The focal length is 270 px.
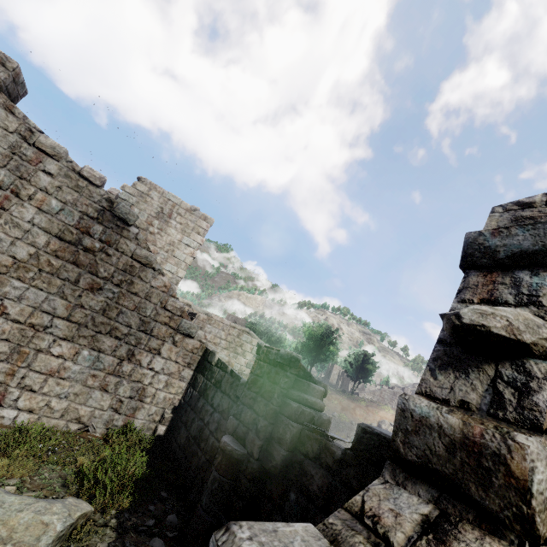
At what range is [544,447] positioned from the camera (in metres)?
1.54

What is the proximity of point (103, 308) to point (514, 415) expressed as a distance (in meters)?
9.24

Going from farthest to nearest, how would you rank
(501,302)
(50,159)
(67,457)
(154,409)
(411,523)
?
(154,409)
(50,159)
(67,457)
(501,302)
(411,523)

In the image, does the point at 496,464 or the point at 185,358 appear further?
the point at 185,358

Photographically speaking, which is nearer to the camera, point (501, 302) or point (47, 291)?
point (501, 302)

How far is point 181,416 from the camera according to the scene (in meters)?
8.69

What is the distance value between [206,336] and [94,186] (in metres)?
9.49

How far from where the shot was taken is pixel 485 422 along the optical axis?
1640 millimetres

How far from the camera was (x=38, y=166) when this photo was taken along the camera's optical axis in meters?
7.55

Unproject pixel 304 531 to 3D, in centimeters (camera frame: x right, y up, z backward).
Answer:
(16, -130, -138)

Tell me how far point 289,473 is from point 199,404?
4291 millimetres

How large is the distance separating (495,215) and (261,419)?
5.08 metres

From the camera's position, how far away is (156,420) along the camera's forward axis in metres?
8.88

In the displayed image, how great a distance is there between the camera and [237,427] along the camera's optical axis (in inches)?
231

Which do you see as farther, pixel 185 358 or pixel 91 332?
pixel 185 358

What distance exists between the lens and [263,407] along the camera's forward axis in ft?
18.3

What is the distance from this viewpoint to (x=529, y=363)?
1.87m

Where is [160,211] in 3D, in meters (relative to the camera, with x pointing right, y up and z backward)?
(-5.79, 3.17, -13.98)

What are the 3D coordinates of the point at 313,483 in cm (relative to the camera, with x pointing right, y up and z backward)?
(63, -334, -436)

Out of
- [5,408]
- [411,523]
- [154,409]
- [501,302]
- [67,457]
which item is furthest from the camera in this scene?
[154,409]

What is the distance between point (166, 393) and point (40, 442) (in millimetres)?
3304

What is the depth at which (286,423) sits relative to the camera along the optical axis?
511 cm

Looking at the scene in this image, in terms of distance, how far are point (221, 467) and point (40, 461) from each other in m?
4.13
